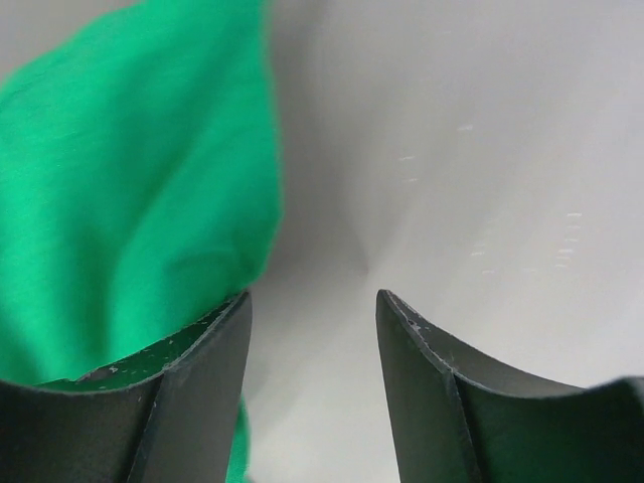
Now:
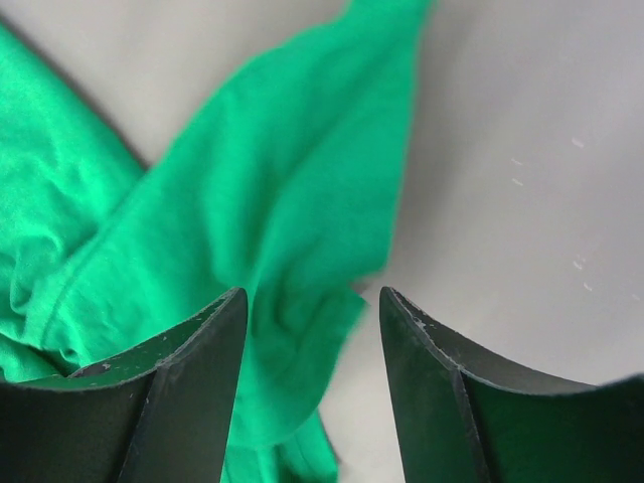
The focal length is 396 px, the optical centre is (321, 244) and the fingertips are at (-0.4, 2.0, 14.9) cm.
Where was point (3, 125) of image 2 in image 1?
out of view
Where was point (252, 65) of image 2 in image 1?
[11, 85]
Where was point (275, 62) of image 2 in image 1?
[52, 78]
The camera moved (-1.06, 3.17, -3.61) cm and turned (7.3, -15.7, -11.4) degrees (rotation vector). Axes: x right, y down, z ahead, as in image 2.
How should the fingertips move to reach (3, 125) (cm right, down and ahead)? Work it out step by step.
Same point in image 1: out of view, so can't triangulate
Depth by eye ≈ 17.0 cm
Right of the camera ≈ -13.9 cm
Down from the camera ≈ -5.2 cm
From the fingertips = (right, down, depth) − fingertips = (-13.9, -5.2, 17.0) − (-0.4, 2.0, 14.9) = (-13.5, -7.2, 2.1) cm
Would closing now pinch that exact spot? no
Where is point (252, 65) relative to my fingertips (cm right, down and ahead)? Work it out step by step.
Same point in image 1: (11, 85)
Lens distortion: small
With the camera's turn undone = (11, 85) rotated by (-7.3, 15.7, 11.4) degrees = (191, 121)
Parallax in x = 191 − 252 = -61 px
Pixels from centre = 191 − 321 = -130 px
Depth = (focal length × move right − pixels from centre × move ahead) ÷ parallax = (396 × (-1.06) − (-130) × (-3.61)) ÷ (-61) = (-419.76 − 469.3) ÷ (-61) = -889.06 ÷ (-61) = 14.6 cm
Right of the camera = (x − centre x) × depth ÷ focal length = (252 − 321) × 14.6 ÷ 396 = -2.5 cm
Down from the camera = (y − centre y) × depth ÷ focal length = (65 − 244) × 14.6 ÷ 396 = -6.6 cm
From the fingertips = (right, down, depth) − fingertips = (-2.5, -6.6, 14.6) − (-0.4, 2.0, 14.9) = (-2.1, -8.6, -0.3) cm
Would closing now pinch that exact spot? no
